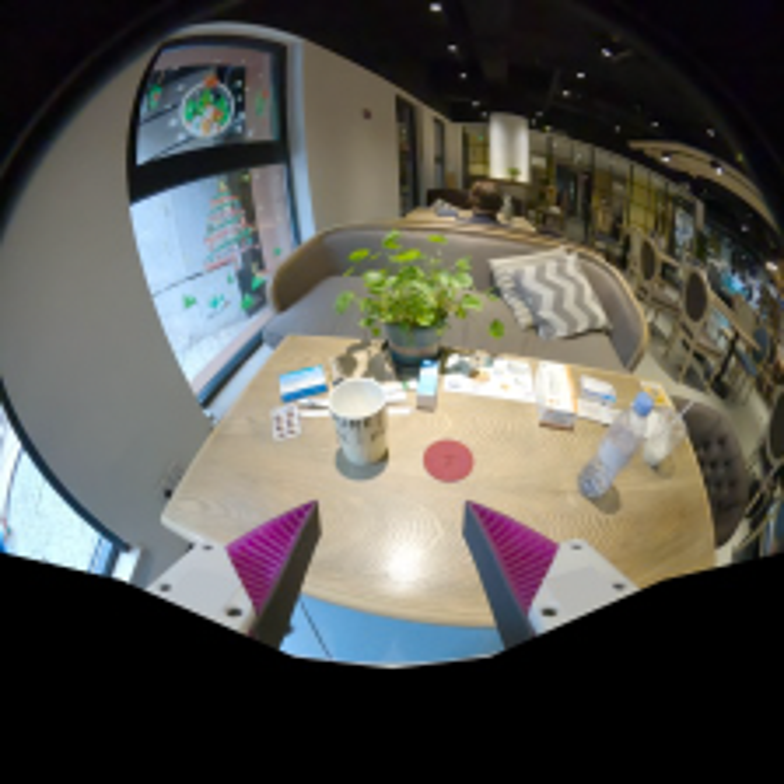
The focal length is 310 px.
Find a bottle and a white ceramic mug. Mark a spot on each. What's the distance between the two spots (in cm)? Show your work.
Bottle: at (624, 435), depth ≈ 34.5 cm
White ceramic mug: at (365, 397), depth ≈ 50.7 cm
Difference in the image plane ≈ 38.6 cm
Depth difference = 50.7 - 34.5 = 16.2 cm
Total distance = sqrt(difference in the image plane^2 + depth difference^2) = sqrt(38.6^2 + 16.2^2) = 41.9 cm
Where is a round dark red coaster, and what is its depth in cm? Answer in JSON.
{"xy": [446, 460], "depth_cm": 52.2}
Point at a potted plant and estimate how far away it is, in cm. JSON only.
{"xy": [411, 306], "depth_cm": 60.7}
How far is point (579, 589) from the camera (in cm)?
6.4
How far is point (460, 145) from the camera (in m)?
4.217
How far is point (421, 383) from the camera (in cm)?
61.9
